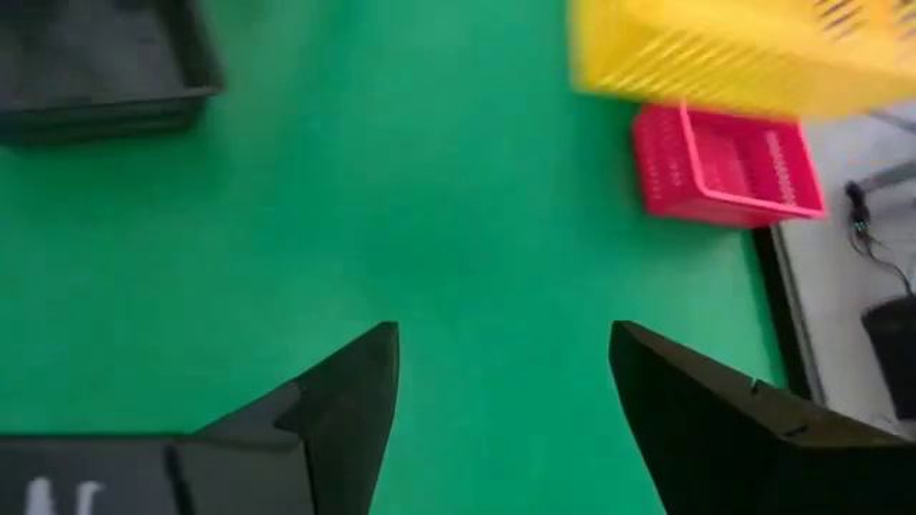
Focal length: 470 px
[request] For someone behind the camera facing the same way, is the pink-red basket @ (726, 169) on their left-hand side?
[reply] No.
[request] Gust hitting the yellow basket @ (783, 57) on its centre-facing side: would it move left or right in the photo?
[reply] Right.
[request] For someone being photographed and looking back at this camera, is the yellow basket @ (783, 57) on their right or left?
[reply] Left.
